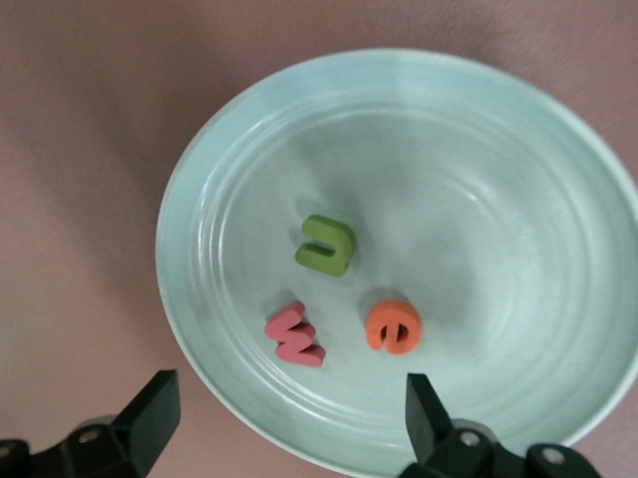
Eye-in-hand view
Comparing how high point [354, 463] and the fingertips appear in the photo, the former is lower.
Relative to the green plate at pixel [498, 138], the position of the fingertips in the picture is lower.
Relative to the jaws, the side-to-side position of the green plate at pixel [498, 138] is 0.074 m right.
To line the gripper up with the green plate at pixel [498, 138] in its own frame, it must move 0.099 m up.
